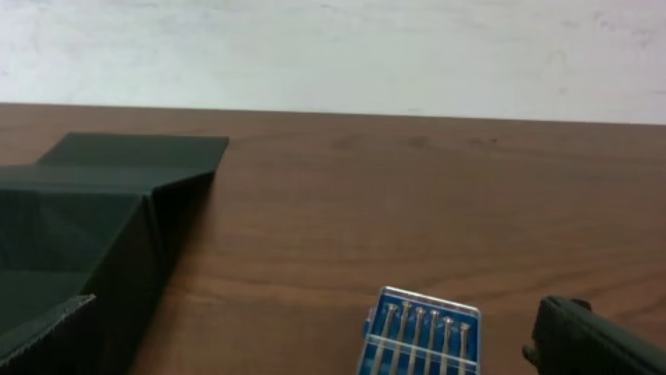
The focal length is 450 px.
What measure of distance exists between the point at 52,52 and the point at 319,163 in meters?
0.391

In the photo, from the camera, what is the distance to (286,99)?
600 millimetres

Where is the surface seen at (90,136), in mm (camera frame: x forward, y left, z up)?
(532, 295, 62)

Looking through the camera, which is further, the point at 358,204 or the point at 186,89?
the point at 186,89

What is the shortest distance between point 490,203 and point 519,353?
0.176m

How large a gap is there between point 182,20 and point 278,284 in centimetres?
37.6

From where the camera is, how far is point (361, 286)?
1.132 feet

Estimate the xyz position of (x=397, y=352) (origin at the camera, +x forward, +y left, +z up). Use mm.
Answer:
(287, -40, -102)

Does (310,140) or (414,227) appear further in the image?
(310,140)

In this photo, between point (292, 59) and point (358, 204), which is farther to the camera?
point (292, 59)

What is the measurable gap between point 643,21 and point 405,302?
48.3cm

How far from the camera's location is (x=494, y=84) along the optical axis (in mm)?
589

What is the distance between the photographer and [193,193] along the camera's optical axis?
0.440 metres

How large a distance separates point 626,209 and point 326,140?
0.319 m

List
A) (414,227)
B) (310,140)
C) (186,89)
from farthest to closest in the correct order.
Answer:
(186,89) → (310,140) → (414,227)

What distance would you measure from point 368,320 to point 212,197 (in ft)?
0.675

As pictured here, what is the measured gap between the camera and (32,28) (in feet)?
1.811

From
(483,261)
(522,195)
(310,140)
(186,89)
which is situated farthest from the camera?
(186,89)

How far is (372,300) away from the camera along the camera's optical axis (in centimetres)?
33.5

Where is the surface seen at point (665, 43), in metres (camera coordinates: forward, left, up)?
(0.560, -0.410, 0.178)

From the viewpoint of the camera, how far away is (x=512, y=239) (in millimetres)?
402

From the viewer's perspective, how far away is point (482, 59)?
0.571 m

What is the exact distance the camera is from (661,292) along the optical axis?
0.354 metres
